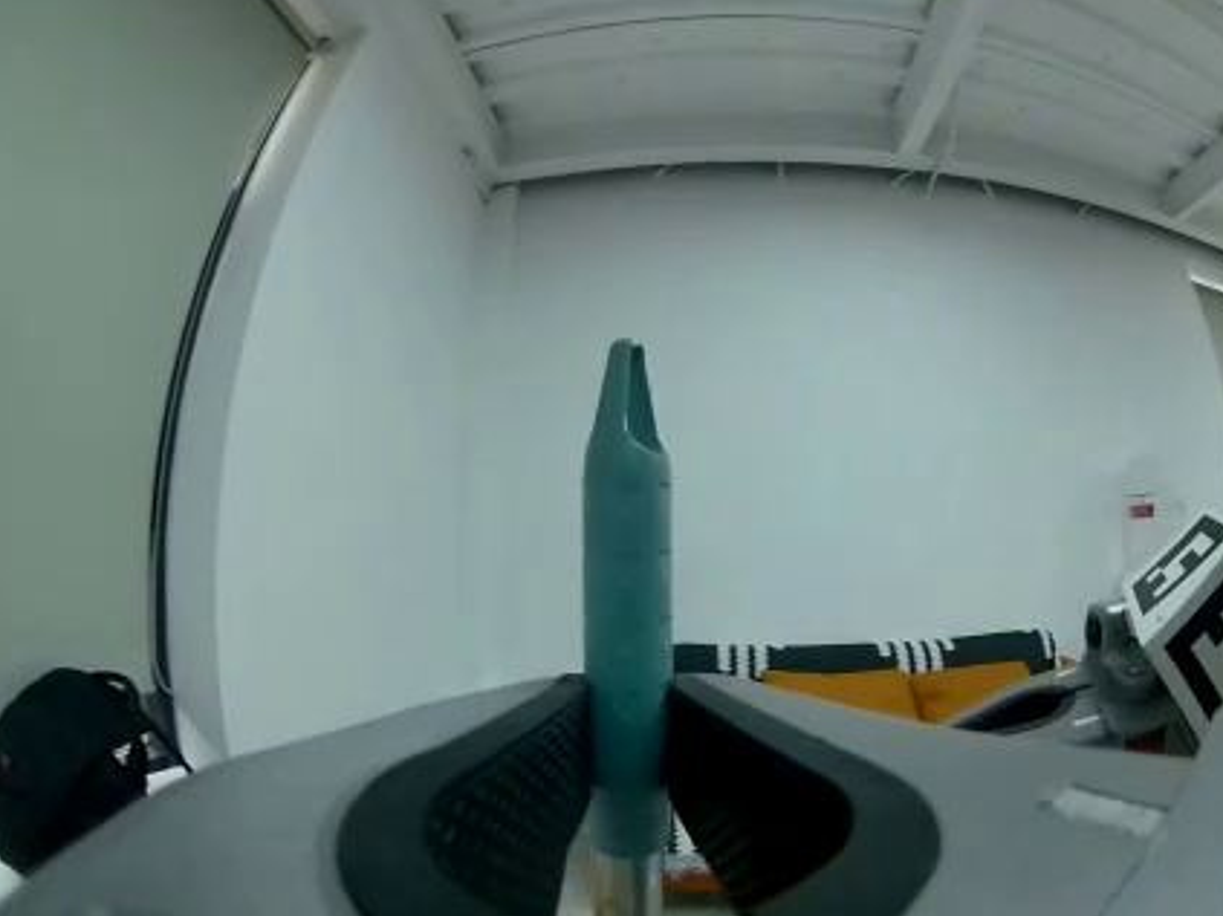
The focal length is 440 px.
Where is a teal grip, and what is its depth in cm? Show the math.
Location: (628, 469)
Endpoints: (585, 599), (669, 599)
Size in pixels = 669 − 585 = 84 px
Real size ≈ 1.8 cm
Distance = focal length × real size / size in pixels = 440 × 1.8 / 84 = 9.4 cm
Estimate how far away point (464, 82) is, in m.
1.383
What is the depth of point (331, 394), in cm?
103.7
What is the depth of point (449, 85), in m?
1.307
